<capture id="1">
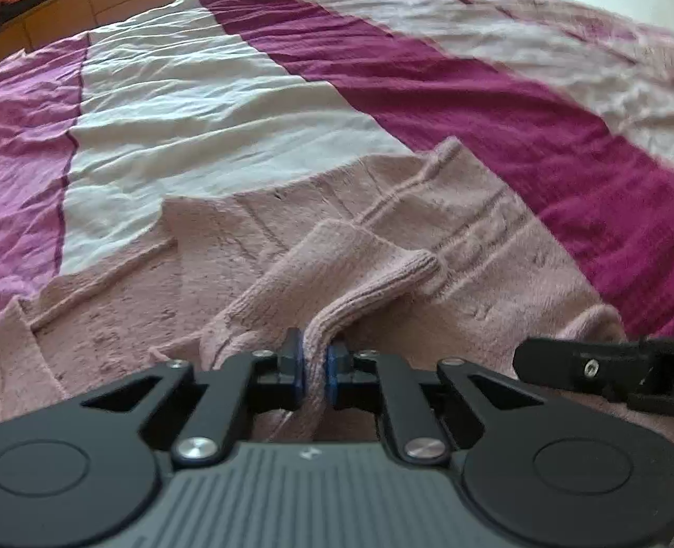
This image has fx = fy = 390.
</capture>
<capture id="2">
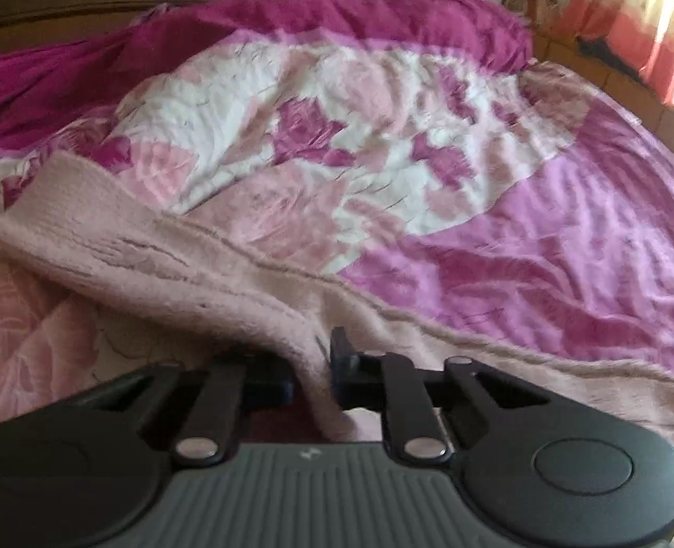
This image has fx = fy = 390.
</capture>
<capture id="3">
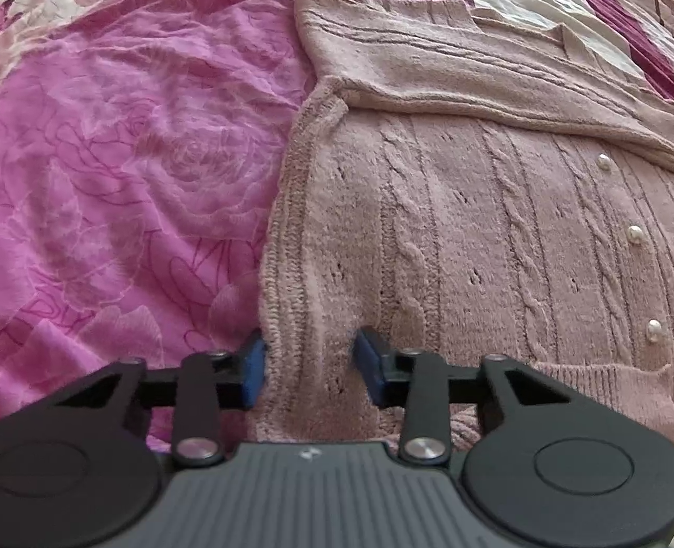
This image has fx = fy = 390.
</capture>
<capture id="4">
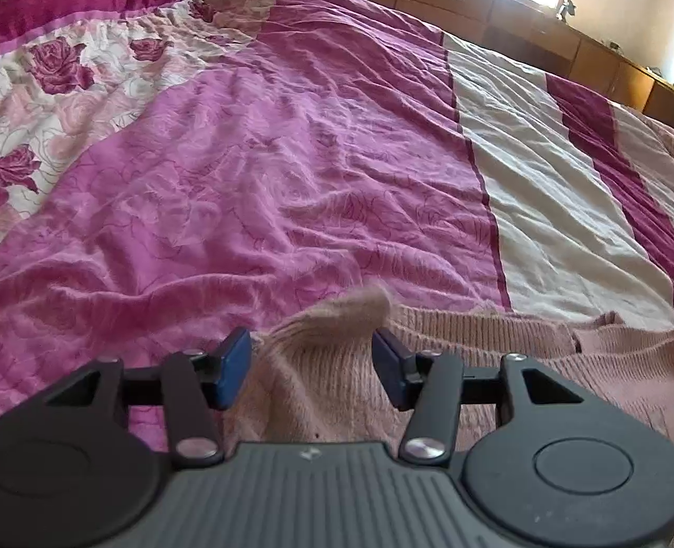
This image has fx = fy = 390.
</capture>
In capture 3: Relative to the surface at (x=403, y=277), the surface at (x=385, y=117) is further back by 54 mm.
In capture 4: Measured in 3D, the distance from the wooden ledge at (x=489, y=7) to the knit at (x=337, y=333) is 2327 mm.
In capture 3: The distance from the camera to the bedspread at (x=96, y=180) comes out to 185 mm.
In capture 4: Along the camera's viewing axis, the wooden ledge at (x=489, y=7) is 1723 mm out.
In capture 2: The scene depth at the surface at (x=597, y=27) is 1597 mm.
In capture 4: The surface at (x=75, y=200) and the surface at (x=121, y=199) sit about 47 mm from each other.
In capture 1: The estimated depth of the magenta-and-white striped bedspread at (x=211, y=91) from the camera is 427 mm.
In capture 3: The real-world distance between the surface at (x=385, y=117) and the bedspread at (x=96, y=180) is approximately 181 mm.
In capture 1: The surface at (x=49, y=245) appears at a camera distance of 280 mm.
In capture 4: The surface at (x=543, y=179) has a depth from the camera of 498 mm.
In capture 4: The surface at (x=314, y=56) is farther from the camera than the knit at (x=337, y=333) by 421 mm.
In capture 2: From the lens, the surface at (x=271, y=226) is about 236 mm away.
